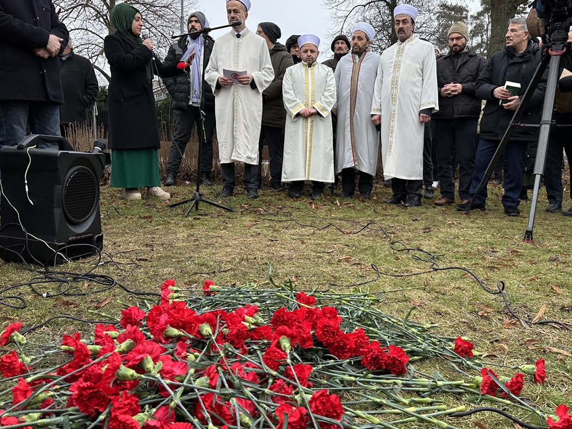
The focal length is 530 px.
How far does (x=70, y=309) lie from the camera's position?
93.6 inches

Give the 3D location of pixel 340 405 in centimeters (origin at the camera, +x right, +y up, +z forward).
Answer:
(13, -44, 123)

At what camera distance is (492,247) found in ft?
12.4

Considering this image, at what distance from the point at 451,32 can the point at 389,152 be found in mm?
1657

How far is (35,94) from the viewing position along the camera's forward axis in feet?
13.2

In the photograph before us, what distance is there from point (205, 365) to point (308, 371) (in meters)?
0.26

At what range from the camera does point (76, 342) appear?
1.42 meters

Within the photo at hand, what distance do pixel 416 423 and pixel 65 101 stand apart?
6.64 metres

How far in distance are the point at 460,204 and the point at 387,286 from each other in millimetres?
3355

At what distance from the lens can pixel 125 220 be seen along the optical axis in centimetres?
476

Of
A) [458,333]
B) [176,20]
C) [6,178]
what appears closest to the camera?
[458,333]

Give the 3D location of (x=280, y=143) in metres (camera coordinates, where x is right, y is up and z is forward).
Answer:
(-0.07, 0.94, 7.07)

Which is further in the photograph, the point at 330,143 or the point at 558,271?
the point at 330,143

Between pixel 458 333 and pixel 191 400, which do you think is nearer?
pixel 191 400

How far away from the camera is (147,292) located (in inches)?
104

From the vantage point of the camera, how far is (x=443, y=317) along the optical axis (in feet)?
7.59

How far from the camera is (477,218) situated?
5152 mm

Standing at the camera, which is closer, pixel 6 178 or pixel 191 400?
pixel 191 400

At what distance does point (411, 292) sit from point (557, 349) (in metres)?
0.79

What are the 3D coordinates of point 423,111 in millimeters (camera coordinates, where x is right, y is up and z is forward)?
(1538, 1151, 5838)

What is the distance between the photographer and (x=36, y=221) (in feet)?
10.2

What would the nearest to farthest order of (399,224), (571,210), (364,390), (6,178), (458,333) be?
(364,390) < (458,333) < (6,178) < (399,224) < (571,210)

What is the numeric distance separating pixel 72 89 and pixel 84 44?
11243 millimetres
